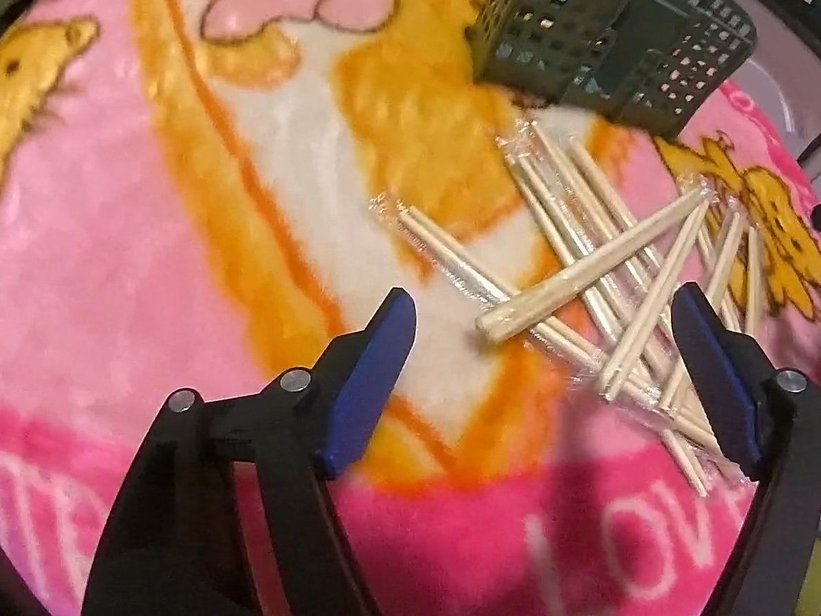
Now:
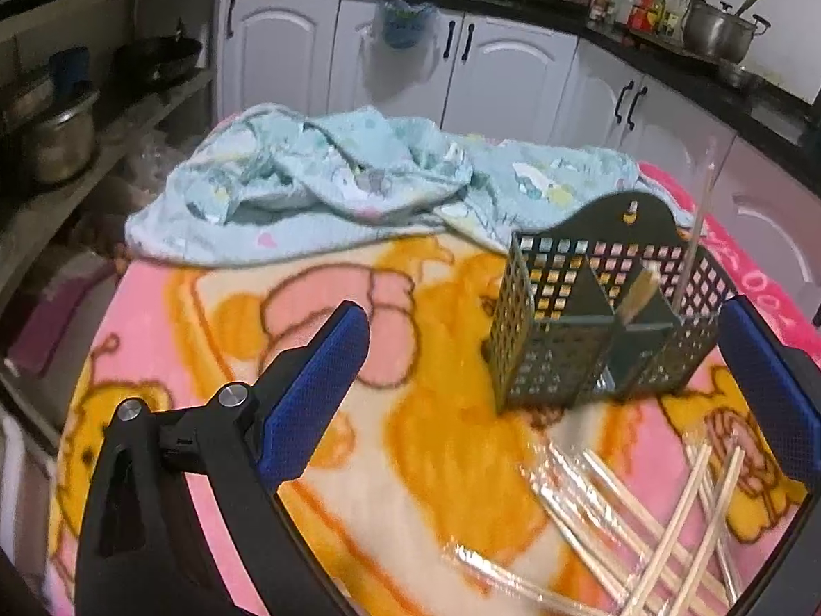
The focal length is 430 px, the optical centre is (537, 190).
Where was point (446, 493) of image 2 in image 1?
[397, 136]
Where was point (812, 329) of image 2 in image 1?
[794, 162]
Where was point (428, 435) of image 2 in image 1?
[388, 78]
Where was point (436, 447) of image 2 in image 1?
[396, 89]
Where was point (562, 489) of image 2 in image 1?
[542, 164]
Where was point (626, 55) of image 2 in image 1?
out of view
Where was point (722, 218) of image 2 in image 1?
hidden
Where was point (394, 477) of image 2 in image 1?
[335, 106]
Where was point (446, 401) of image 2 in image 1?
[417, 56]
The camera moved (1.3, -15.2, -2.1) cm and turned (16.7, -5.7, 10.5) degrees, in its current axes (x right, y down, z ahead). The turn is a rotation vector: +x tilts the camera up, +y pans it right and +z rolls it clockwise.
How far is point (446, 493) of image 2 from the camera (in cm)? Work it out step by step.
Same point in image 1: (397, 136)
Lens distortion: too large to triangulate
Estimated depth ≈ 22.2 cm
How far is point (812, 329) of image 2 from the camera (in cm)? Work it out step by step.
Same point in image 1: (794, 162)
Lens distortion: too large to triangulate
Estimated depth ≈ 47.2 cm
